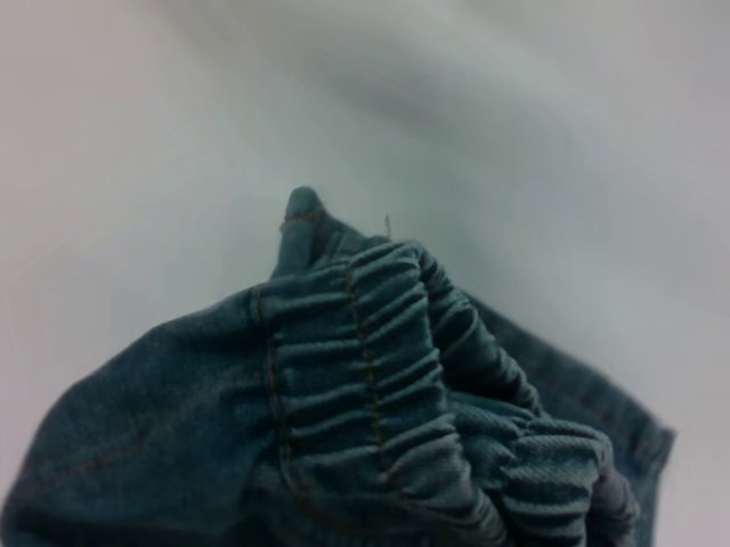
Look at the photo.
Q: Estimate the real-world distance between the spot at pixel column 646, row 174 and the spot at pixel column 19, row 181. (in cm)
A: Roughly 32.0 centimeters
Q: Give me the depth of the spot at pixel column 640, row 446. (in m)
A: Roughly 0.319 meters
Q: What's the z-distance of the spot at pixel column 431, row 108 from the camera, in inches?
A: Roughly 14.1 inches
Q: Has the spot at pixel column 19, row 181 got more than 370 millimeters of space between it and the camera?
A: No
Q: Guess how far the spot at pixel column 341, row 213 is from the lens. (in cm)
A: Roughly 31.4 centimeters
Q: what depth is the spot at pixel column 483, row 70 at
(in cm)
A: Roughly 38.3 centimeters
